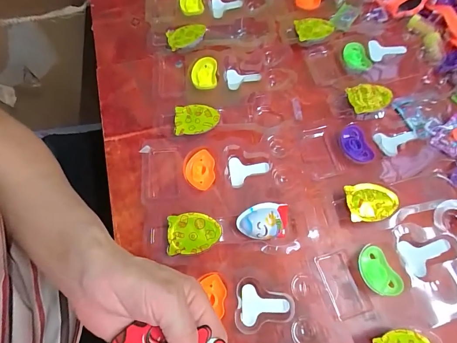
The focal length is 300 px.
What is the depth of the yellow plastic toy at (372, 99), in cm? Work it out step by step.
Opposite edges: (347, 97), (393, 97)
Real size ≈ 5.5 cm
Size in pixels = 393 - 347 = 46 px
Distance = focal length × real size / size in pixels = 300 × 5.5 / 46 = 35.9 cm
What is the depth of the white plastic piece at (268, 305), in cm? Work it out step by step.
Opposite edges: (240, 305), (290, 305)
Real size ≈ 4.7 cm
Size in pixels = 290 - 240 = 50 px
Distance = focal length × real size / size in pixels = 300 × 4.7 / 50 = 28.2 cm
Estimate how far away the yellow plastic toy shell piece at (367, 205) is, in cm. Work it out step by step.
Opposite edges: (346, 201), (399, 201)
Real size ≈ 5.5 cm
Size in pixels = 399 - 346 = 53 px
Distance = focal length × real size / size in pixels = 300 × 5.5 / 53 = 31.1 cm
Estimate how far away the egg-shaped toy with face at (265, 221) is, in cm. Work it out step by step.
Opposite edges: (236, 220), (287, 220)
Real size ≈ 5.2 cm
Size in pixels = 287 - 236 = 51 px
Distance = focal length × real size / size in pixels = 300 × 5.2 / 51 = 30.6 cm
